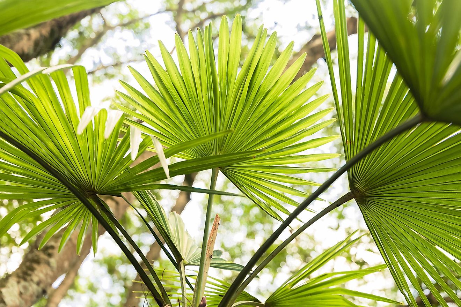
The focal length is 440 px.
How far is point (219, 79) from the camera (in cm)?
192.7
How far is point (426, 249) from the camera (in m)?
1.869
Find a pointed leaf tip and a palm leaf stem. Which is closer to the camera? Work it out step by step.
Pointed leaf tip: at (161, 155), depth ≈ 126.2 cm
Palm leaf stem: at (290, 239), depth ≈ 181.1 cm
Comparison: 126.2 < 181.1
Closer: pointed leaf tip
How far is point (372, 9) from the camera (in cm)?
120.0
